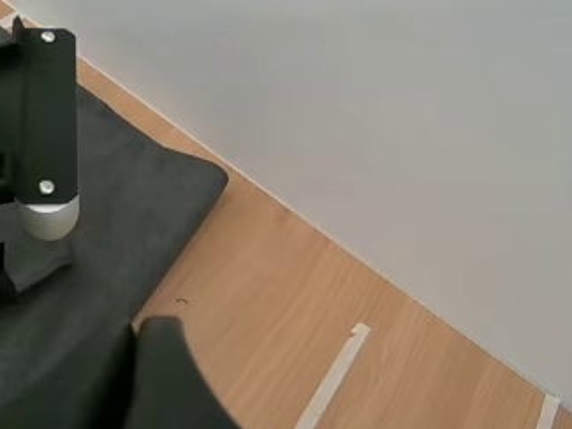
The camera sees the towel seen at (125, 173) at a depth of 57.9 cm.
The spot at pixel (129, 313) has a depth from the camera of 50.0 cm.
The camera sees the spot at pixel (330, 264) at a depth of 61.0 cm.
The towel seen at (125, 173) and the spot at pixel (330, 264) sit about 19.5 cm from each other.
